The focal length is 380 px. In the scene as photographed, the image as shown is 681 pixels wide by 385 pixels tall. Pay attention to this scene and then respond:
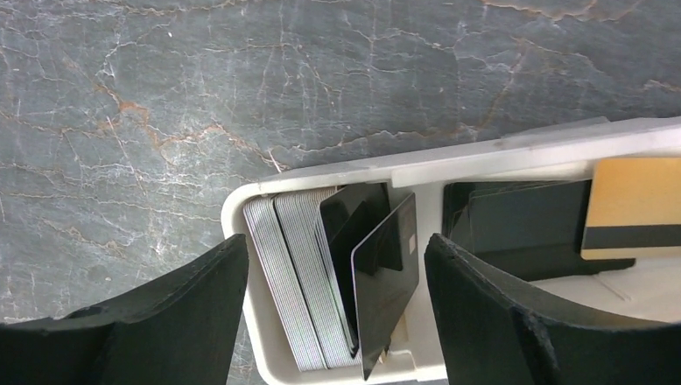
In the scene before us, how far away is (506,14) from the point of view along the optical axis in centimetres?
18.8

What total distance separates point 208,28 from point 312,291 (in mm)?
142

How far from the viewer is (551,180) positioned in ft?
0.65

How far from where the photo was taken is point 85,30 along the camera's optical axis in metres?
0.20

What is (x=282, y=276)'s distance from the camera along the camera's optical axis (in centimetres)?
16.3

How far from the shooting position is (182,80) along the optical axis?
20.0 cm

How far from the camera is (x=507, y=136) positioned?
19.9 centimetres

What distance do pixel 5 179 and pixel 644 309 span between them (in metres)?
0.34

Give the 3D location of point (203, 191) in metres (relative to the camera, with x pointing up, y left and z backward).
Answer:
(0.001, 0.077, -0.213)

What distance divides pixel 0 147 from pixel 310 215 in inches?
7.51

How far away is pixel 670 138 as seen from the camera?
137mm

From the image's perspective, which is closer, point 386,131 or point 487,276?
point 487,276

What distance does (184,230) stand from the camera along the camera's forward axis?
0.720ft

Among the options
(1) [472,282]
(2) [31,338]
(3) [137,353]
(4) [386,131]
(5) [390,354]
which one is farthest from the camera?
(4) [386,131]

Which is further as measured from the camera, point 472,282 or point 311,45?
point 311,45

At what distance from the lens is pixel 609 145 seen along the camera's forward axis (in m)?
0.14

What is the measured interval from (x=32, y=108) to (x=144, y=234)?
0.09 m

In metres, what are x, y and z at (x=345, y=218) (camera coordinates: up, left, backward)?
(-0.010, -0.002, -0.151)

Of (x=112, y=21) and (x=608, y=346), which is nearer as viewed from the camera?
(x=608, y=346)

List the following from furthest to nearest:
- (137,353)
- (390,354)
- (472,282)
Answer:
(390,354)
(472,282)
(137,353)

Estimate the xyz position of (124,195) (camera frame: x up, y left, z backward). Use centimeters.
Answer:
(-0.2, 12.4, -21.6)

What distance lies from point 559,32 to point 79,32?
24.6cm
